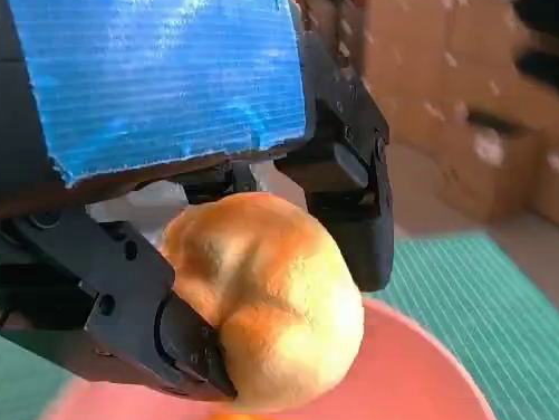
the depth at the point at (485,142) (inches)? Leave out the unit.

64.4

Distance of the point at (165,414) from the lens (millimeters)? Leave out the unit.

233

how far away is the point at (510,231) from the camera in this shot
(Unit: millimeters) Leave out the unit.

1680

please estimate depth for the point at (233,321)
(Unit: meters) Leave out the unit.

0.109

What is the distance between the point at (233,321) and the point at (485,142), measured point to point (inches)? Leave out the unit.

68.8

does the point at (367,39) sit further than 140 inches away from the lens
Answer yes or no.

no

